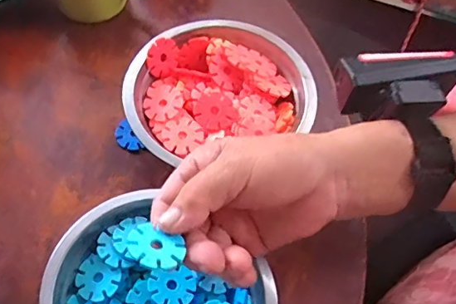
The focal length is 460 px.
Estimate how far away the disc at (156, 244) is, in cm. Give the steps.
Edge pixels: (129, 249), (186, 249)
Physical span ~ 3.1 cm
Span in pixels = 186 - 129 = 57 px
Depth = focal length * physical span / span in pixels = 460 * 3.1 / 57 = 25.0 cm
